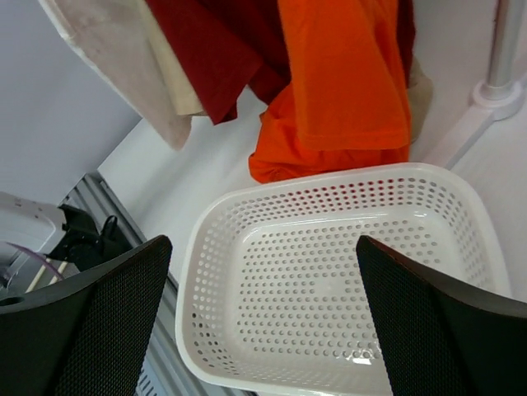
finger-to-white basket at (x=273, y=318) gap	316 millimetres
